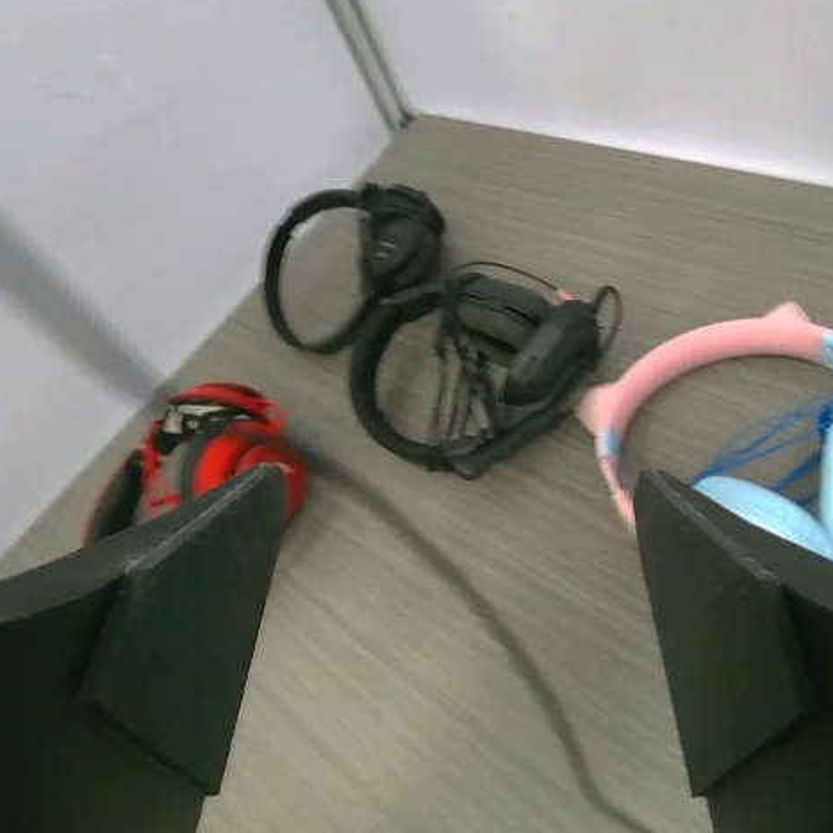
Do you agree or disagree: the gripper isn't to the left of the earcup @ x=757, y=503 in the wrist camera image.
disagree
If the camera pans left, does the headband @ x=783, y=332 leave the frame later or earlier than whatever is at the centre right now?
earlier
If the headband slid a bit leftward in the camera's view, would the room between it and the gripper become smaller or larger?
smaller
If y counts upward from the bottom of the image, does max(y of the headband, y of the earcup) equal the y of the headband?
yes
